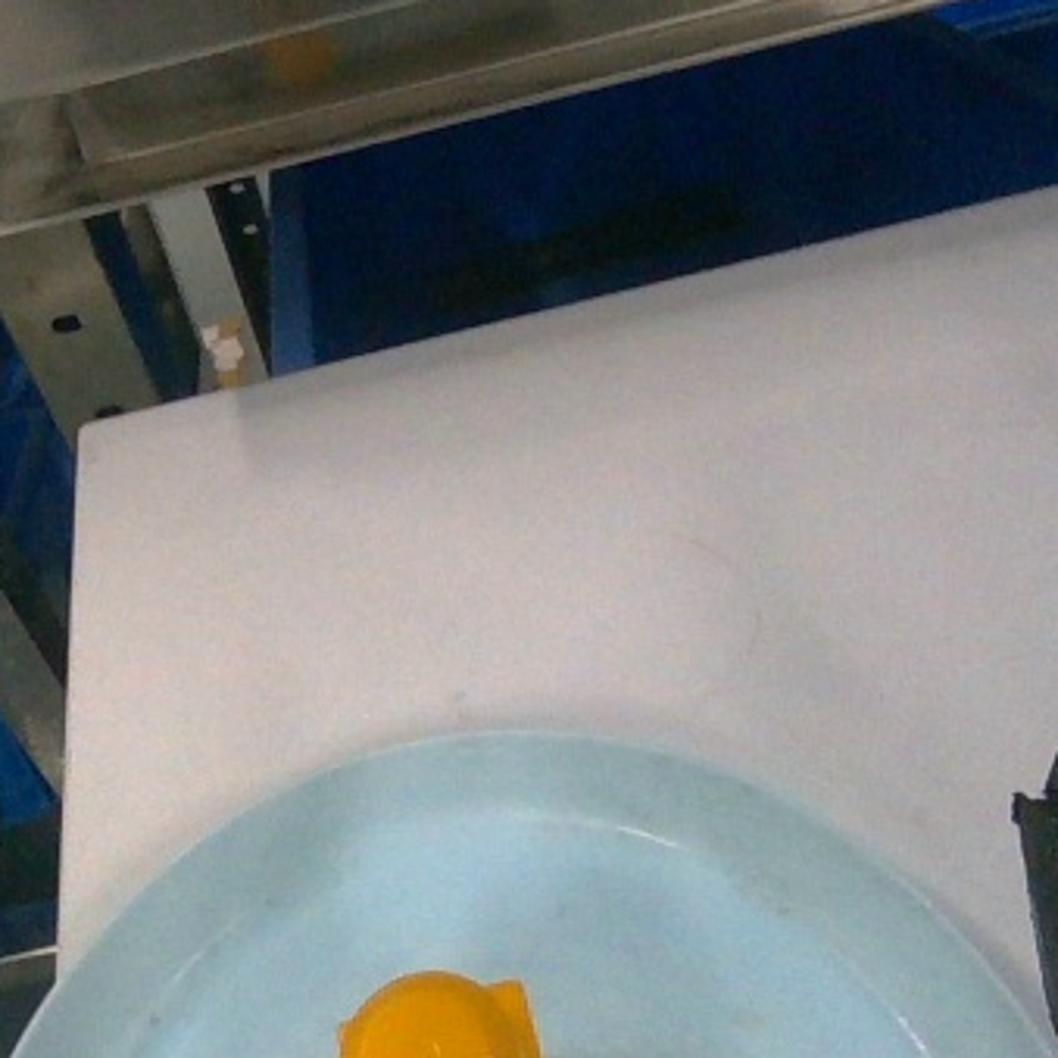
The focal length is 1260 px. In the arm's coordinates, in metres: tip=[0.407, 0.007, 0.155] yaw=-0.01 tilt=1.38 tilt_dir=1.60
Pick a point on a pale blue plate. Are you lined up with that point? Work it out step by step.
Pale blue plate: at (784, 1056)
Where the gripper would land, going straight down: below the image
Error right in the image: about 0.033 m
Error up in the image: about 0.039 m
Image right, in the arm's axes = (cos(yaw), sin(yaw)) = (cos(-0.01), sin(-0.01)) = (1.000, -0.010)
Image up, in the arm's axes = (-sin(yaw), cos(yaw)) = (0.010, 1.000)
Move = error right * image right + error up * image up = 0.033 * (1.000, -0.010) + 0.039 * (0.010, 1.000) = (0.033, 0.039) m
Target = tip + move = (0.407, 0.007) + (0.033, 0.039) = (0.440, 0.046) m
Distance to move = sqrt(0.033^2 + 0.039^2) = 0.051 m
Lined up (within 0.02 m)? 0.051 >= 0.02, so no
